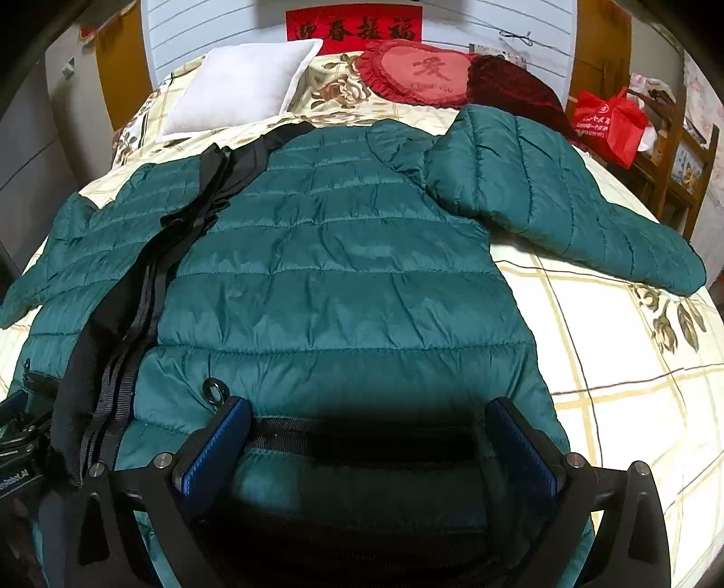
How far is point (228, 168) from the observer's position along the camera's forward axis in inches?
9.20

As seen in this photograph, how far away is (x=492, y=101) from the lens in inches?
25.12

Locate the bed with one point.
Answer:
[634,362]

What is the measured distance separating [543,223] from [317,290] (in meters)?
0.166

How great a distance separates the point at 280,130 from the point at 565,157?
12.77 inches

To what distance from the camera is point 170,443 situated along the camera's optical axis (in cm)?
9.1

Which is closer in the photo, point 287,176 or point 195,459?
point 195,459

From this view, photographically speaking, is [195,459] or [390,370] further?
[390,370]

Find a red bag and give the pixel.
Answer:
(609, 125)

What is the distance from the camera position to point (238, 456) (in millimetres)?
91

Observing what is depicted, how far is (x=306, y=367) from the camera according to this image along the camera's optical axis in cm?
11.4

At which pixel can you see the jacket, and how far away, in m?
(344, 281), 0.142 m

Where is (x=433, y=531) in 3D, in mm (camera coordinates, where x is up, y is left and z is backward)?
(-71, -24, -73)

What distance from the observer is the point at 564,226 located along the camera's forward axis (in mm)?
165

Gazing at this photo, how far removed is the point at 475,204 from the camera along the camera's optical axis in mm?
169

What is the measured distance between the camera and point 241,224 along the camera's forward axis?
18.1 centimetres

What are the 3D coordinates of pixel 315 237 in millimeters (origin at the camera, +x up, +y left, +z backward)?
(52, 30, -166)

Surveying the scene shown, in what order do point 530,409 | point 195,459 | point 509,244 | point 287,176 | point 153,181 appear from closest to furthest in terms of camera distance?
point 195,459
point 530,409
point 509,244
point 287,176
point 153,181

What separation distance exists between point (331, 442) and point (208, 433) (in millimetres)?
43

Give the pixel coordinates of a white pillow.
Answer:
(240,86)

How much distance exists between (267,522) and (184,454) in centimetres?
3.8
